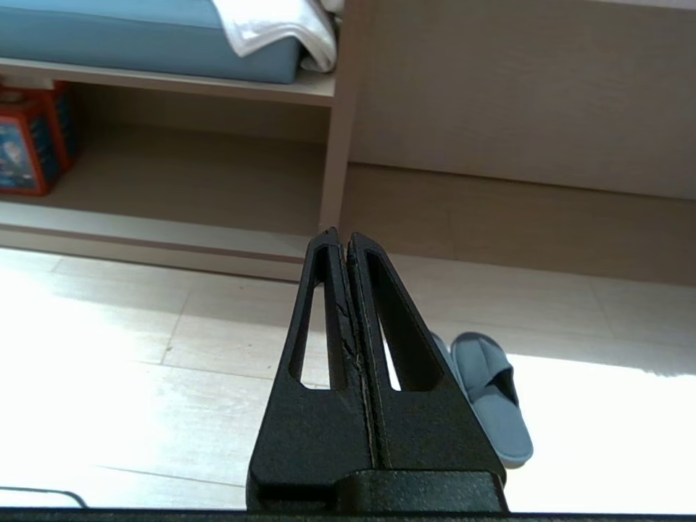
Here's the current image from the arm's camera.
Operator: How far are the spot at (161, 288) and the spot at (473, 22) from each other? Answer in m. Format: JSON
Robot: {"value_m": 0.965}
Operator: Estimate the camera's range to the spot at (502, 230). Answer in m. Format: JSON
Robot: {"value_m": 1.262}
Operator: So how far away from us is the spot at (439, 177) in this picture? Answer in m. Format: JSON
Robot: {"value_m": 1.410}
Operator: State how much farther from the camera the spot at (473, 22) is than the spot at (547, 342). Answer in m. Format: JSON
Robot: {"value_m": 0.164}
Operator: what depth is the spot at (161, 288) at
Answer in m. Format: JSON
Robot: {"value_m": 0.973}
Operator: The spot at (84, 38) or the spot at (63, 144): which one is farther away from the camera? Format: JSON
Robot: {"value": "spot at (63, 144)"}
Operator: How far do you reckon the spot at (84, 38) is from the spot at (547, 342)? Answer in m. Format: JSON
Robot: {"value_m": 1.022}
